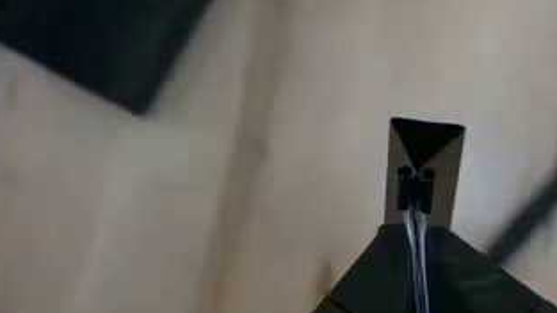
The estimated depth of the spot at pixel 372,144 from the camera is 227mm.
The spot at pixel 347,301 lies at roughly 73mm from the camera.
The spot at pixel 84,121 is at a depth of 239mm.
